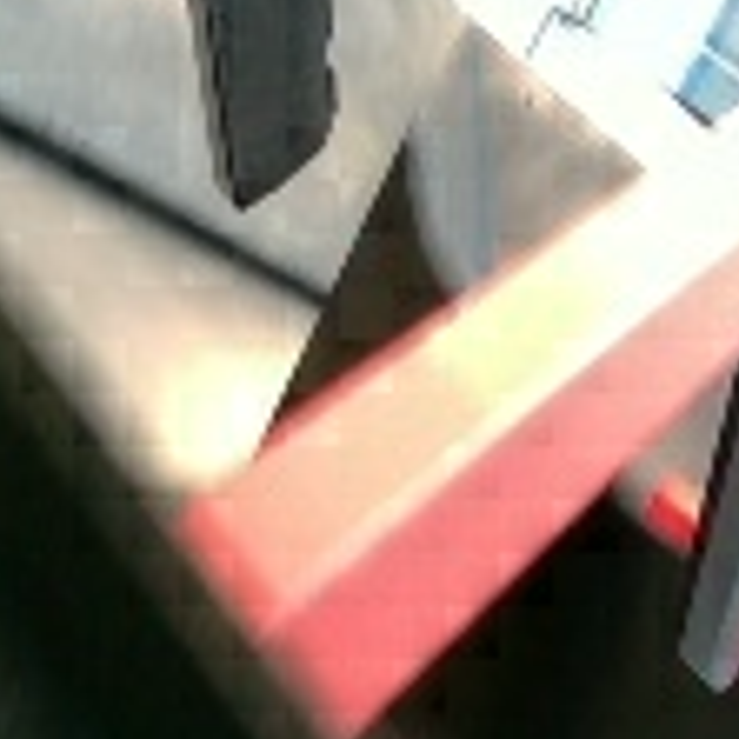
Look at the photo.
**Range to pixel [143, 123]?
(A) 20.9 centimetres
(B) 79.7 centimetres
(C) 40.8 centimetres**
C

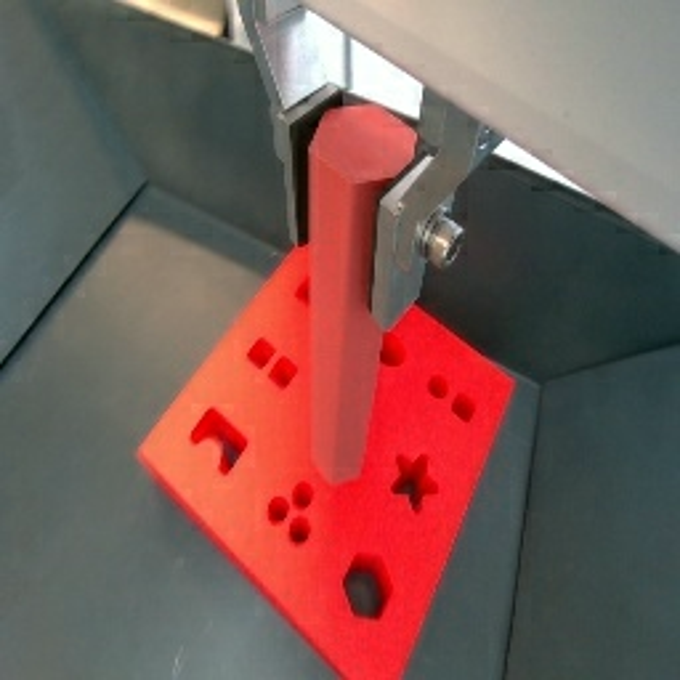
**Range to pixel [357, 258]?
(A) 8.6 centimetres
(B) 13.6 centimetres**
B

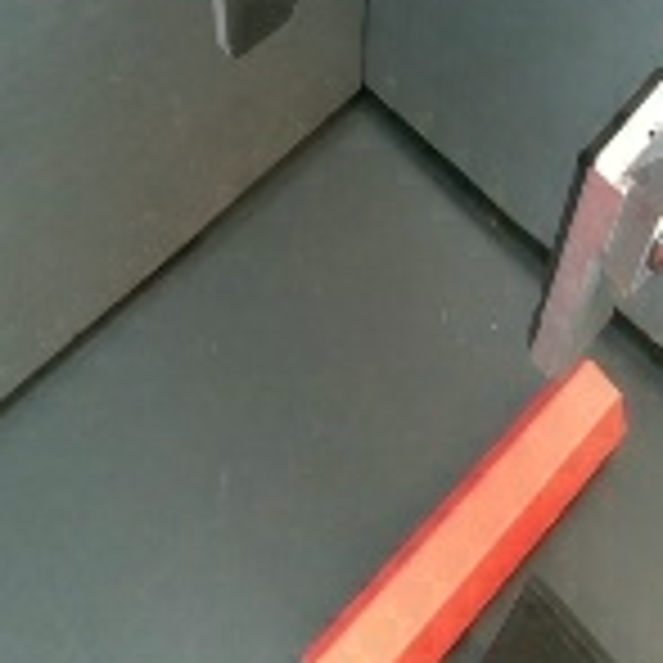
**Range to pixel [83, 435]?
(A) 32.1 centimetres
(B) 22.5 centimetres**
A

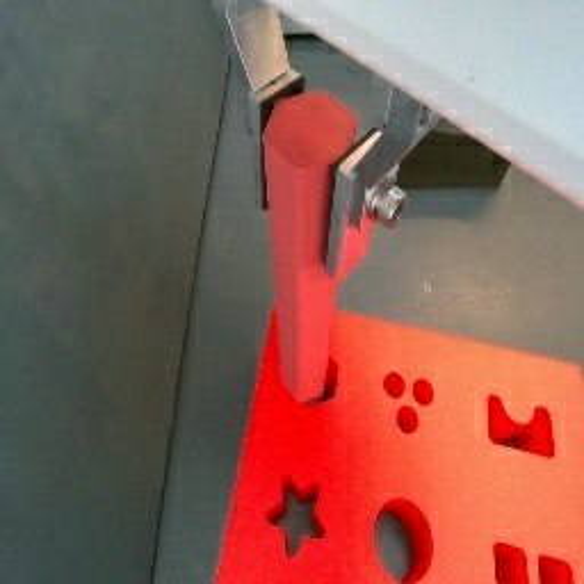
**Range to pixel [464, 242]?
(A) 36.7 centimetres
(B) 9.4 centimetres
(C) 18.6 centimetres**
A

